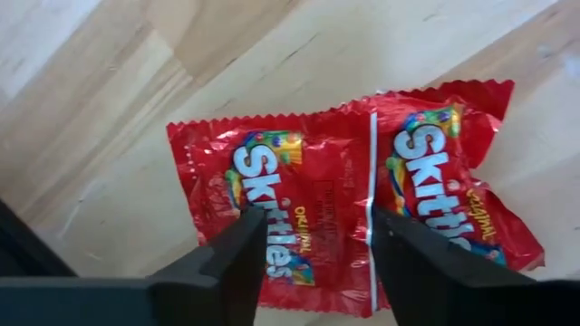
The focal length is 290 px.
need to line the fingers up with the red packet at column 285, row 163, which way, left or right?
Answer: Left
